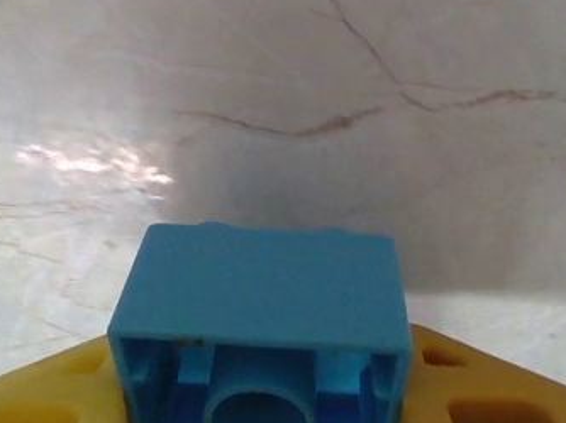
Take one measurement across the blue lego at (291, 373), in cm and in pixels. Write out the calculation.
True size ≈ 3.0 cm
Opposite edges: (119, 373), (407, 373)
Apparent size = 407 - 119 = 288 px
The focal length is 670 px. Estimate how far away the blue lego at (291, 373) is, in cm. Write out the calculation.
Distance = focal length × true size / apparent size = 670 × 3.0 / 288 = 7.0 cm
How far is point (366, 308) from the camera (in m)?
0.071
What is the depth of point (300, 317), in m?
0.070
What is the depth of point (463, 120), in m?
0.092
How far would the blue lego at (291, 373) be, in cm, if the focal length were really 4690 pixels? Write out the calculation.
Distance = focal length × true size / apparent size = 4690 × 3.0 / 288 = 48.9 cm
